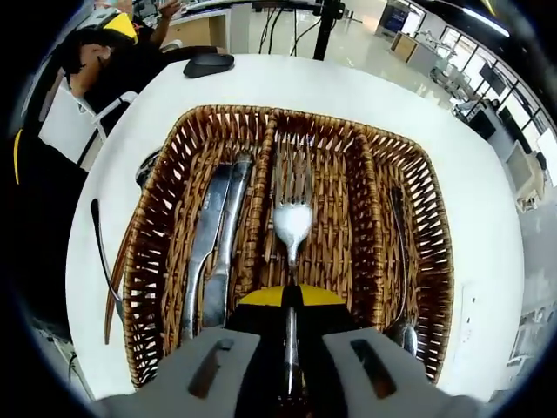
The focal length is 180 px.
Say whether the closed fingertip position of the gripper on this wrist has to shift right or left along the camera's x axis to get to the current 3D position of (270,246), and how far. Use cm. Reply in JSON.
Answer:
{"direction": "left", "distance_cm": 2.5}

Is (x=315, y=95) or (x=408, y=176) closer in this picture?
(x=408, y=176)

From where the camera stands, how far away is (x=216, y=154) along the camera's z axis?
17.1 cm

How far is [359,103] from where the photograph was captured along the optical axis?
245 millimetres

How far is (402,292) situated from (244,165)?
0.636 feet

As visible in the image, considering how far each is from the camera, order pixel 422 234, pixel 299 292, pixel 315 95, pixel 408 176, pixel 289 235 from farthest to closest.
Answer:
pixel 315 95 > pixel 408 176 > pixel 422 234 > pixel 289 235 > pixel 299 292

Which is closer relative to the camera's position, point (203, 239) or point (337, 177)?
point (203, 239)

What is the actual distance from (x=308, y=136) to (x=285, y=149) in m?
0.026

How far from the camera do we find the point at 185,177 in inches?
6.15

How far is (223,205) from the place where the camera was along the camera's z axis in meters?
0.149

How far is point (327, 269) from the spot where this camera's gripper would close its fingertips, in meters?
0.024

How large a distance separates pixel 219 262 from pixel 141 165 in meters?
0.144

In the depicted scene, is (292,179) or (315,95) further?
(315,95)

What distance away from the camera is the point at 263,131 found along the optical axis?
16.3 centimetres

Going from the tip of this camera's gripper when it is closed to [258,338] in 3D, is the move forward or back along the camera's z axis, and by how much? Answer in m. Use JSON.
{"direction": "back", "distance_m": 0.068}

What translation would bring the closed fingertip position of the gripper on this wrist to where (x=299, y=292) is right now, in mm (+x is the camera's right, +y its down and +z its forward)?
(-4, -4, -29)

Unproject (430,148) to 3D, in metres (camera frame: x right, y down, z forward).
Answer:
(0.240, -0.095, 0.230)

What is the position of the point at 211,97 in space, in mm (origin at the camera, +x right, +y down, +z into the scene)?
(-111, -158, 219)

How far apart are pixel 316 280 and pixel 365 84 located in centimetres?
34.7

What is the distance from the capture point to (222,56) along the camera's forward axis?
0.783 feet

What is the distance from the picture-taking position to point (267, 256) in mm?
139

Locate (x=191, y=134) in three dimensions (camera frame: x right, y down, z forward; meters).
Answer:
(-0.094, -0.068, 0.152)

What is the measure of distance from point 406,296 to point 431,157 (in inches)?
8.63

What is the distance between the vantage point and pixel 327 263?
0.465 ft

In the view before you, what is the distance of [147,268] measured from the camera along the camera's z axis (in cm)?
10.3

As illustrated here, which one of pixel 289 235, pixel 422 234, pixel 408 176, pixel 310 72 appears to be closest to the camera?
pixel 289 235

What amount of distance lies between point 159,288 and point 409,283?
0.743 feet
